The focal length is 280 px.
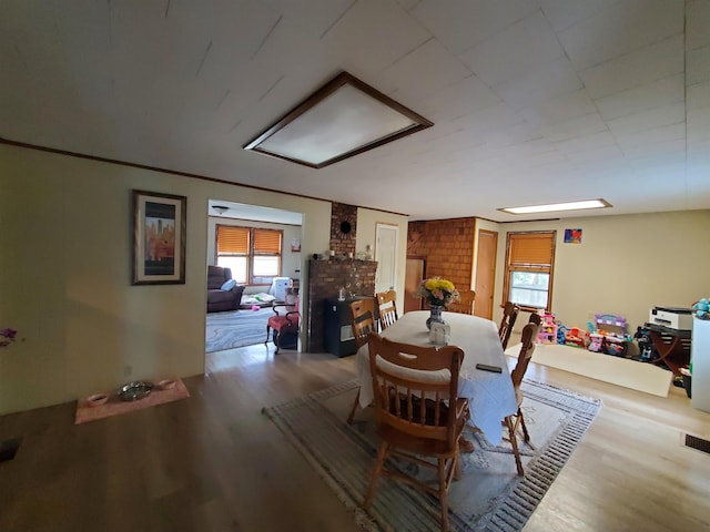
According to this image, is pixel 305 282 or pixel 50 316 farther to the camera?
pixel 305 282

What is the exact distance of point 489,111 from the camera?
1564 mm

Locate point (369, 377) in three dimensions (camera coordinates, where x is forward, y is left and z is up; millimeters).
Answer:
(2033, -108, -805)

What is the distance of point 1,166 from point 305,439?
3364 millimetres

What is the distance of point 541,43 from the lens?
1.05 metres

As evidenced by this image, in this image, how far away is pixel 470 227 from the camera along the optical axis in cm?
564

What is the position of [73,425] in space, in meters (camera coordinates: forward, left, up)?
(2.36, 2.35, -1.33)

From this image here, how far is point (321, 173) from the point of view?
294cm

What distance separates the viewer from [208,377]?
3350mm

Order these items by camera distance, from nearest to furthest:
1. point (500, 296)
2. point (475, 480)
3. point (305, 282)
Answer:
point (475, 480) → point (305, 282) → point (500, 296)

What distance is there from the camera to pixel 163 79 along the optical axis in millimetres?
1363

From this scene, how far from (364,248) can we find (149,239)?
3.14 m

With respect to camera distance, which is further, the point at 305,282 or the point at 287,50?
the point at 305,282

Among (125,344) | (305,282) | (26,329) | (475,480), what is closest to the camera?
(475,480)

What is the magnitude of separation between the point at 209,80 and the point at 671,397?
17.3 feet

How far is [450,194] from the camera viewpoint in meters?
3.71

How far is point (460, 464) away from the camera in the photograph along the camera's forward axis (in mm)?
2076

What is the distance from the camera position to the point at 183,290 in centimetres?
327

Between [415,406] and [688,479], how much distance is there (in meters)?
2.01

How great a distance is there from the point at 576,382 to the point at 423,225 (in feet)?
13.5

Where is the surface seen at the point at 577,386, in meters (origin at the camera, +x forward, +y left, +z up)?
(3.41, -2.69, -1.46)

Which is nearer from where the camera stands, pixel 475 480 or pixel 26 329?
pixel 475 480

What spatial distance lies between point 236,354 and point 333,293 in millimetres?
1684
